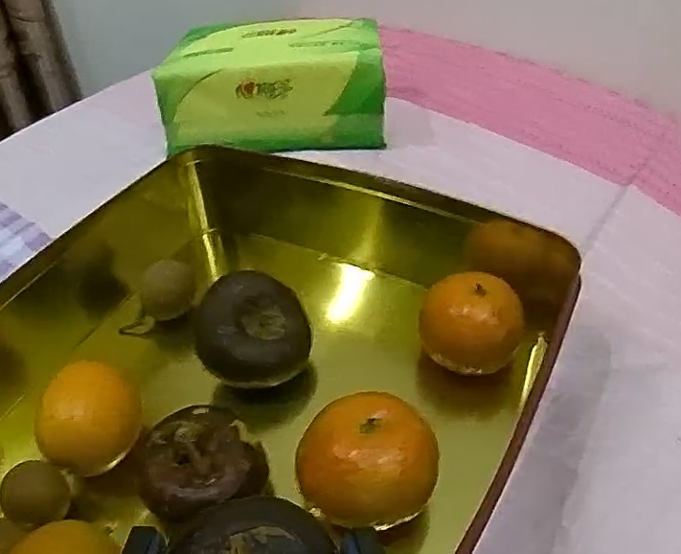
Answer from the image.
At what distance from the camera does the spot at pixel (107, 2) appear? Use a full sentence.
The spot at pixel (107, 2) lies at roughly 86.0 cm from the camera.
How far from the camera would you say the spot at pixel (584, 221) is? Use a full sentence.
From the look of it, the spot at pixel (584, 221) is 28.7 cm from the camera.
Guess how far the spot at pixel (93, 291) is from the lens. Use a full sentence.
The picture puts the spot at pixel (93, 291) at a depth of 22.9 cm.
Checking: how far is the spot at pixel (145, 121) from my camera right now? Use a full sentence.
Measured from the camera, the spot at pixel (145, 121) is 41.0 cm away.
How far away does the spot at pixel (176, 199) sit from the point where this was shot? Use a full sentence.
The distance between the lens and the spot at pixel (176, 199) is 25.8 cm.
